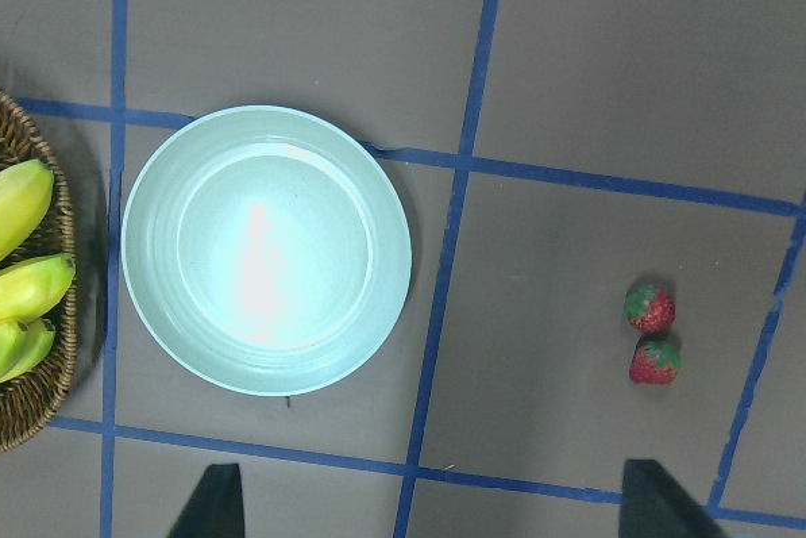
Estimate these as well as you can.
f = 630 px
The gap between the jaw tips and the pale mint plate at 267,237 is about 312 mm.
